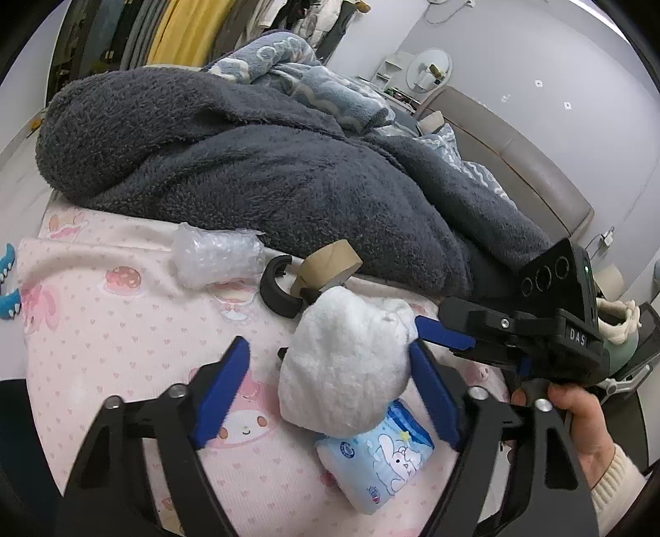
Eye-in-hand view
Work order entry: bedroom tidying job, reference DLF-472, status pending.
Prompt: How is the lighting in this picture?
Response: Bright and fairly even

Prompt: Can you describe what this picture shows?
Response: A wide-angle view of a bedroom shows black jaws with blue pads in front of a bed with a pink cartoon sheet, a dark grey fleece blanket, and a few small items such as a white cloth-like bundle and rolls of tape.

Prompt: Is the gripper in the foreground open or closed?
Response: The gripper is open.

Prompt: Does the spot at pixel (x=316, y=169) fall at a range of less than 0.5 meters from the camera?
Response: Yes

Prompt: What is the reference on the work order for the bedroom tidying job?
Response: The reference is DLF-472.

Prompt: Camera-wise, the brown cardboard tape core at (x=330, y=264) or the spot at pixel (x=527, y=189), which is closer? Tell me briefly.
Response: Pretty sure it's the brown cardboard tape core at (x=330, y=264).

